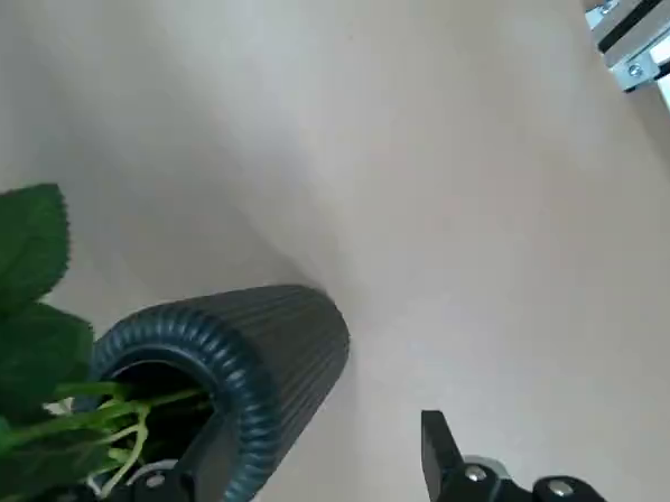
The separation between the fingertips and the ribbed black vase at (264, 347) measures 2.8 in.
